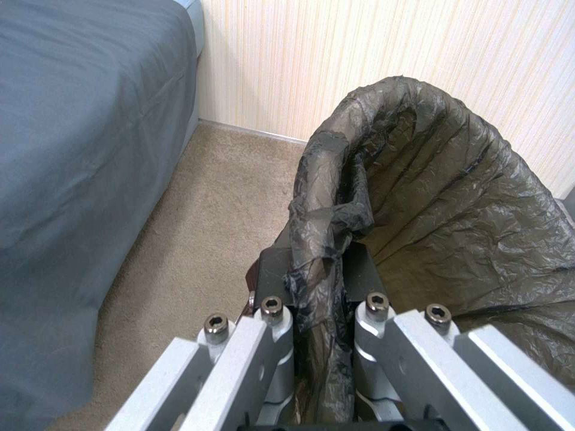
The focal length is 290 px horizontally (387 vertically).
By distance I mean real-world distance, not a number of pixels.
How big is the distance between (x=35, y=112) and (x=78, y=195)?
0.087 m

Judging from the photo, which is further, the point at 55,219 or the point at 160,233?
the point at 160,233

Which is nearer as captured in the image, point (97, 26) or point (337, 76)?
point (97, 26)

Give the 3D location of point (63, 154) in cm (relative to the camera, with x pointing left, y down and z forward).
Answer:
(23.4, -5.3, 30.5)

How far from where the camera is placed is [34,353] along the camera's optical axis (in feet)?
0.906

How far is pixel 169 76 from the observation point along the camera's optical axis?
52.7 cm

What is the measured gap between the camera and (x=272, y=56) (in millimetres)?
797

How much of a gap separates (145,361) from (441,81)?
2.842 feet

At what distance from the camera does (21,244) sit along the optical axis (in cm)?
25.7

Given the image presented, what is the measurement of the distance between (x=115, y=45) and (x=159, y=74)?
0.224 ft

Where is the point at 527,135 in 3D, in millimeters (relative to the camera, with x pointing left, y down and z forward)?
(-719, -191, 852)

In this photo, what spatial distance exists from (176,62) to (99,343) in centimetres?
40.2

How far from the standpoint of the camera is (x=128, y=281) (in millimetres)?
563

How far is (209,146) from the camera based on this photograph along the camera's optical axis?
2.769 ft

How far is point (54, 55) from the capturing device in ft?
1.309

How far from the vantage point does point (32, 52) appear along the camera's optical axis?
39.6 cm

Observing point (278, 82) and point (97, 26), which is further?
point (278, 82)
